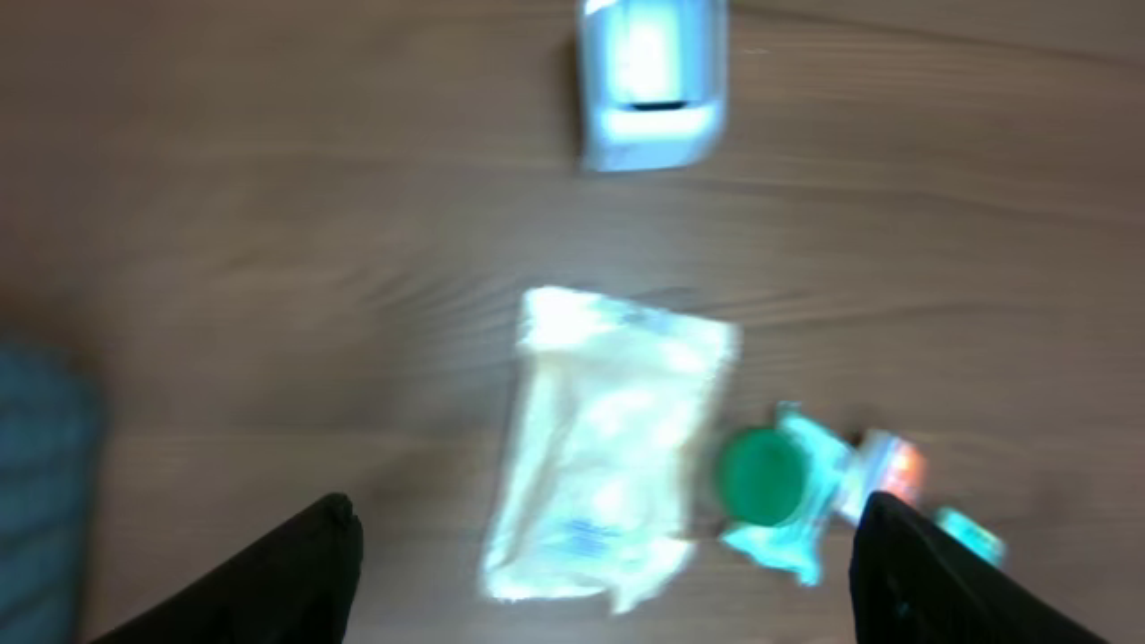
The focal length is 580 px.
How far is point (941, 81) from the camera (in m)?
0.547
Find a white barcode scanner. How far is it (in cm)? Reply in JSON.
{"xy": [653, 42], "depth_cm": 41.3}
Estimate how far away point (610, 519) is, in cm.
41.8
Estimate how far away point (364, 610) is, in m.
0.412
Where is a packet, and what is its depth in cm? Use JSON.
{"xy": [627, 364], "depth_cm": 44.0}
